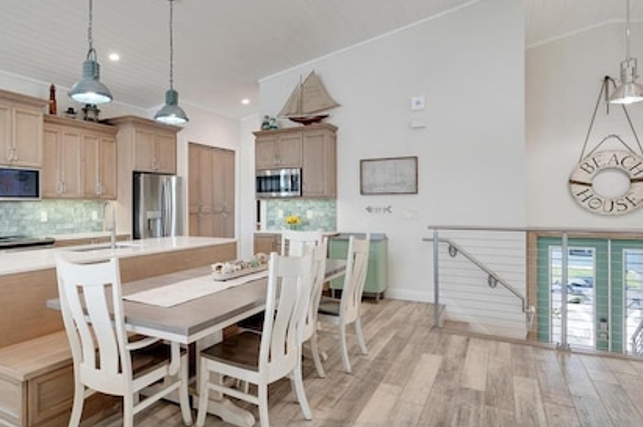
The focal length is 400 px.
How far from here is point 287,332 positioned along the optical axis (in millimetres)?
2195

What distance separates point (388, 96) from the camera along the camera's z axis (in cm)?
546

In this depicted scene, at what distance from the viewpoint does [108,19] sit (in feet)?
12.3

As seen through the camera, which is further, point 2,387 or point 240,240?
point 240,240

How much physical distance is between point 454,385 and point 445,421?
0.53 meters

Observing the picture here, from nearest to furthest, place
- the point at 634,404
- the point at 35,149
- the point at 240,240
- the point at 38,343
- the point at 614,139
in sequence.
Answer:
the point at 38,343 → the point at 634,404 → the point at 35,149 → the point at 614,139 → the point at 240,240

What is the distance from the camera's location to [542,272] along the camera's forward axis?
6.32 metres

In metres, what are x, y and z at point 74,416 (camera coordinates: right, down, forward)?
(-1.27, 1.04, 1.86)

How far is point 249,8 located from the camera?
409 centimetres

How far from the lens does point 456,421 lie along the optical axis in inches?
93.2

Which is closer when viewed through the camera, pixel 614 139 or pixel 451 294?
pixel 451 294

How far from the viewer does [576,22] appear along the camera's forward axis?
6186mm

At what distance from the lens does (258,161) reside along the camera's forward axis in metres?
5.87

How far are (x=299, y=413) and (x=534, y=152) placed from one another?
19.2 ft

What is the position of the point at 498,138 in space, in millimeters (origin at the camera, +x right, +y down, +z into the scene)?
(2006, -879, 4981)

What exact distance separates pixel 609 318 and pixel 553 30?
13.5 feet

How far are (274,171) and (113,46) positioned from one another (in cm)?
260

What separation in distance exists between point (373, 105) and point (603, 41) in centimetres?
359

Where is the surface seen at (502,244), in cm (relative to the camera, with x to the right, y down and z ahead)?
(206, 37, 499)

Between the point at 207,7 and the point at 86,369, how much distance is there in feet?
11.5

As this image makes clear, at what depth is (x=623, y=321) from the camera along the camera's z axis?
6.03m

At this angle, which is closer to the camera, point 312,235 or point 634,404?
point 634,404

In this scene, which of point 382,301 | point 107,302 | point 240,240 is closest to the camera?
point 107,302
